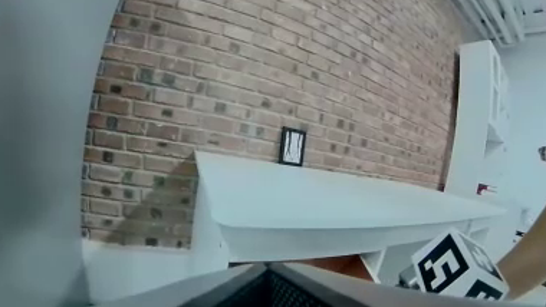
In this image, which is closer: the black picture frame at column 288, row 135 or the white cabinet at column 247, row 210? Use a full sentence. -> Of the two, the black picture frame at column 288, row 135 and the white cabinet at column 247, row 210, the one nearest the camera is the white cabinet.
